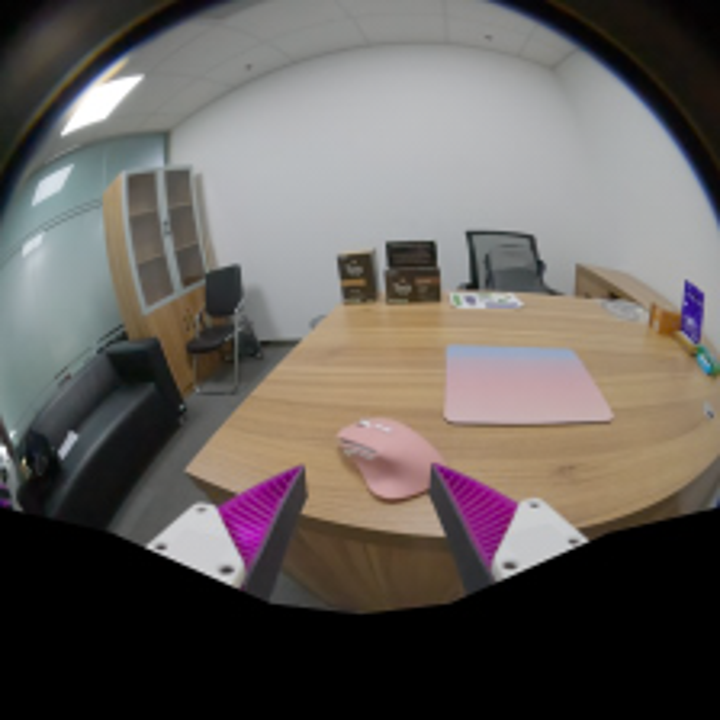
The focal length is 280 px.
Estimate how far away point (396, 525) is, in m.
0.219
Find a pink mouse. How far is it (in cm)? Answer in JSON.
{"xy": [393, 461], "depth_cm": 25.3}
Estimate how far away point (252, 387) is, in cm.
187.3
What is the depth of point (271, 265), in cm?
210.8
